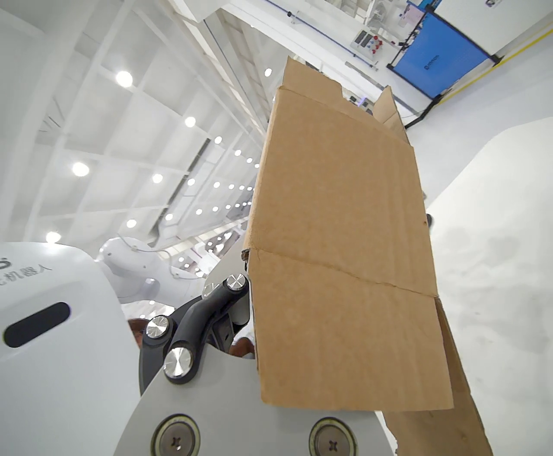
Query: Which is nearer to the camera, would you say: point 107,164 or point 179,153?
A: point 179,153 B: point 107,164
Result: B: point 107,164
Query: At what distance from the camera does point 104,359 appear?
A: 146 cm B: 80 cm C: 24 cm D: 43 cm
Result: C: 24 cm
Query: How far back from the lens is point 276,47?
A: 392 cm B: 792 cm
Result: A: 392 cm
